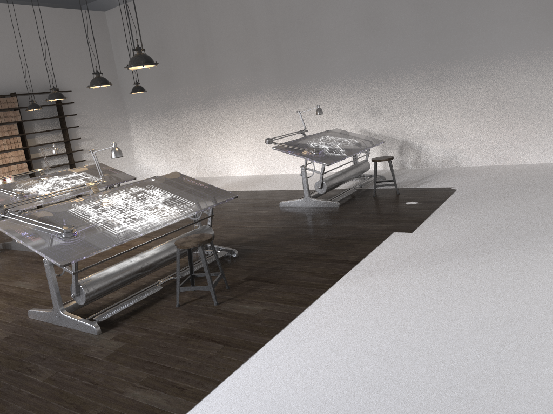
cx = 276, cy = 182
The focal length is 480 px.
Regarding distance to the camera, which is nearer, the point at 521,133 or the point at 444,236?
the point at 444,236

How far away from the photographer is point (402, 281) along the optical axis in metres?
3.80

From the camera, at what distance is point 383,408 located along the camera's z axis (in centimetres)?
234

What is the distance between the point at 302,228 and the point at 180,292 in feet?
6.34

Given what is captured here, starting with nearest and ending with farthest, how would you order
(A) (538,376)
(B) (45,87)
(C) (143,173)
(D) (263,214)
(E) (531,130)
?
(A) (538,376) → (D) (263,214) → (E) (531,130) → (B) (45,87) → (C) (143,173)

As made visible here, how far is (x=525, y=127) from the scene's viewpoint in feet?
24.3

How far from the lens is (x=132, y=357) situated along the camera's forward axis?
3212 mm

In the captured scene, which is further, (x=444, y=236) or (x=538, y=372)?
(x=444, y=236)

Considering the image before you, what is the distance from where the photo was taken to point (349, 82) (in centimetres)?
885

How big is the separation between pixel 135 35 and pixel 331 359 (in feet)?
34.8

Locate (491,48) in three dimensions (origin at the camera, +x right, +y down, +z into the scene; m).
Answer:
(3.35, -2.08, 7.43)

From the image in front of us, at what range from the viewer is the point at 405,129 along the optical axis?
27.8ft

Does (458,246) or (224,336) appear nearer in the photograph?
(224,336)

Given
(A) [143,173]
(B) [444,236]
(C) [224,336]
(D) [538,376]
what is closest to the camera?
(D) [538,376]

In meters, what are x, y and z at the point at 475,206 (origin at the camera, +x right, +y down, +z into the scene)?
(2.32, 0.29, 5.58)

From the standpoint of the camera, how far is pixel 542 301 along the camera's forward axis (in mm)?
3162

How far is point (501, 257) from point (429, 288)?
827 mm

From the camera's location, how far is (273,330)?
10.8 ft

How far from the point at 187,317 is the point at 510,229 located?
10.4 ft

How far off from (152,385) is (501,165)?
6.68 meters

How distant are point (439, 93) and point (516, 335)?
231 inches

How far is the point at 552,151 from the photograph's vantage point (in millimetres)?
7292

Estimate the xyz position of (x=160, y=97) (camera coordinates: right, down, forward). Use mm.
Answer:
(-2827, -2063, 11617)
